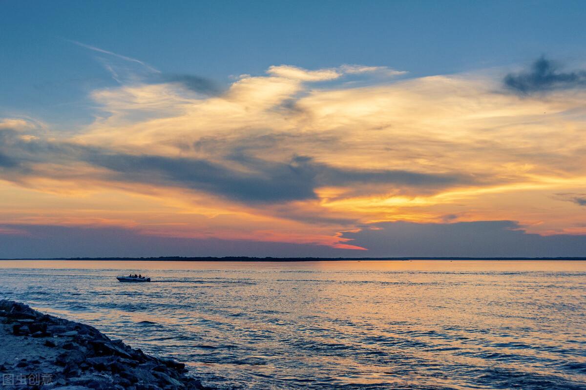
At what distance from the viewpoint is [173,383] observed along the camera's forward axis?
1892cm

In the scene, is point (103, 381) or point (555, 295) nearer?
point (103, 381)

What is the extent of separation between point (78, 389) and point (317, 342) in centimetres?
2261

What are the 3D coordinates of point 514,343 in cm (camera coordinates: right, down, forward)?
(1703, 1143, 3409)

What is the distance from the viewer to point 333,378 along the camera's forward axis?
2423 centimetres

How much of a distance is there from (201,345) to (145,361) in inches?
425

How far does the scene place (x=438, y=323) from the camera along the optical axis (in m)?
44.7

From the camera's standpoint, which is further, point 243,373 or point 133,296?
point 133,296

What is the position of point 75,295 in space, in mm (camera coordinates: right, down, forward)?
(-36351, 16727, 74250)

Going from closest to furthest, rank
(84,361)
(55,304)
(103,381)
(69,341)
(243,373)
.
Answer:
(103,381)
(84,361)
(69,341)
(243,373)
(55,304)

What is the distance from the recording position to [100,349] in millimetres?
19891

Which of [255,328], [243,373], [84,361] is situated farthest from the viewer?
[255,328]

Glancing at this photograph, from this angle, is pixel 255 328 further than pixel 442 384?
Yes

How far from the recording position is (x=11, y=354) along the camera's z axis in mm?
17906

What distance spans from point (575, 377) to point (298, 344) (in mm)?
17486

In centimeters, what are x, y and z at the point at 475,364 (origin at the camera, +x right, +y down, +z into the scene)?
(1125, 1048, 2741)

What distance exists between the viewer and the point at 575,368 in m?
26.5

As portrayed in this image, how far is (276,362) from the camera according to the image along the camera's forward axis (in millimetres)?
27656

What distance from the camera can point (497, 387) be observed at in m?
23.0

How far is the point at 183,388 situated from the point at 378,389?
31.6ft

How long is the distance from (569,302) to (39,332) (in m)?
69.4

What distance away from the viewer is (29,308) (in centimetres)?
3216

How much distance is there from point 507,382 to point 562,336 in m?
17.6
